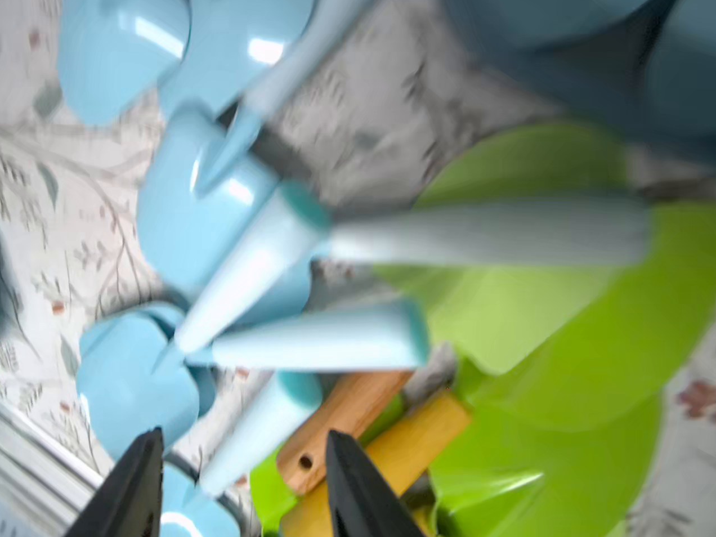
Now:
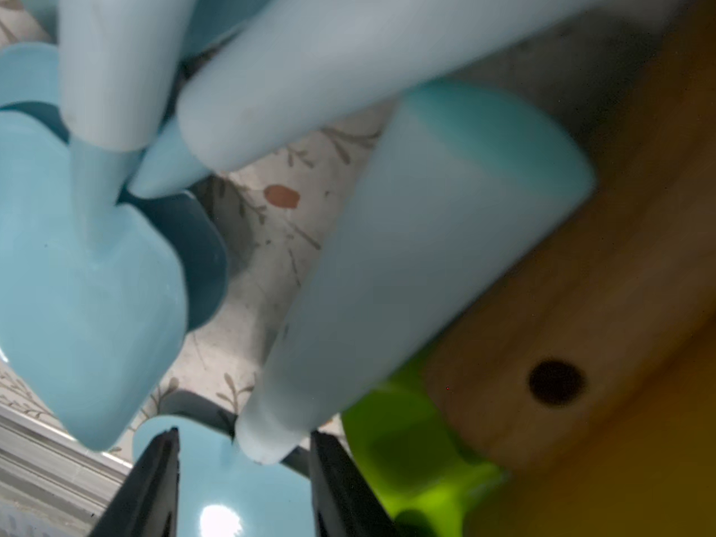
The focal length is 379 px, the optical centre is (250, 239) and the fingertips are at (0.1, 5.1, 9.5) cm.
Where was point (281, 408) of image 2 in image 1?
[225, 465]
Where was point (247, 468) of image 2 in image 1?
[200, 501]
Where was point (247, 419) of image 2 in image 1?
[207, 471]
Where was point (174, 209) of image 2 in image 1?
[199, 371]
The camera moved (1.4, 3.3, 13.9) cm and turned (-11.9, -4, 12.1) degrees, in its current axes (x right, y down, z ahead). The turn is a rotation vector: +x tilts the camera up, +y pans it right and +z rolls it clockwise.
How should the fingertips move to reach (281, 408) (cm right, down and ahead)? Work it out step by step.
In image 1: (225, 465)
Lens distortion: small, but non-square pixels can throw off triangulation
Depth: about 9.0 cm
Right of the camera: about 0.7 cm
Down from the camera: about 3.8 cm
From the fingertips = (right, down, depth) - fingertips = (0.7, 3.8, 9.0) - (0.1, 5.1, 9.5) = (0.6, -1.3, -0.5) cm
Is that point where the fingertips would close? maybe
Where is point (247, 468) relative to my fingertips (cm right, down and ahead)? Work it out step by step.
In image 1: (200, 501)
Lens distortion: small, but non-square pixels can throw off triangulation
Depth: about 12.8 cm
Right of the camera: about -0.1 cm
Down from the camera: about 7.2 cm
From the fingertips = (right, down, depth) - fingertips = (-0.1, 7.2, 12.8) - (0.1, 5.1, 9.5) = (-0.2, 2.1, 3.3) cm
Is that point where the fingertips would close? no
